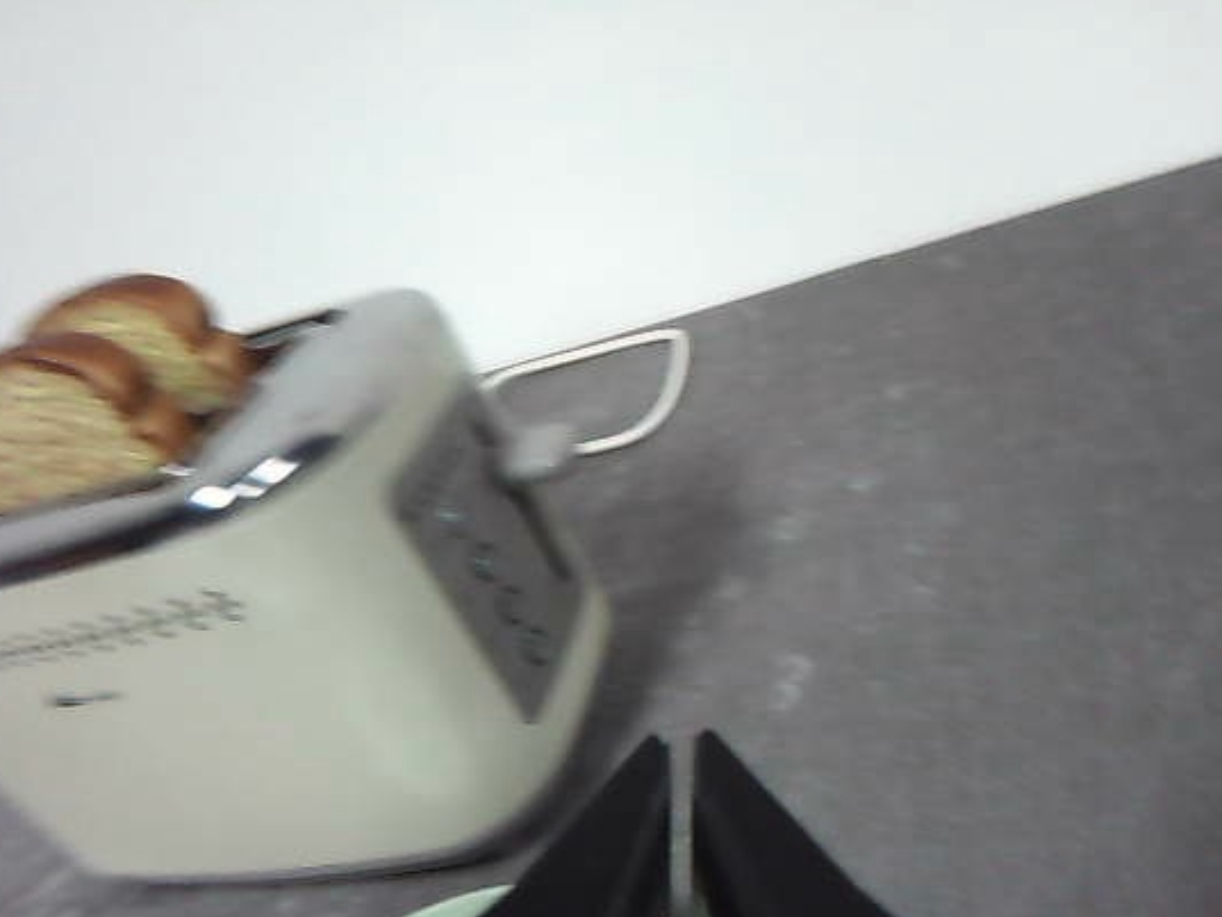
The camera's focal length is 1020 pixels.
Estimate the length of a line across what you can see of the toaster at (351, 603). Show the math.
Actual span: about 24.5 cm
Endpoints: (17, 803), (541, 490)
Span in pixels = sqrt((541 - 17)^2 + (803 - 490)^2) = 610 px
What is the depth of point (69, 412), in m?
0.34
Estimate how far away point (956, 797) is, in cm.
34.2
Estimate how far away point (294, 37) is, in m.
0.70
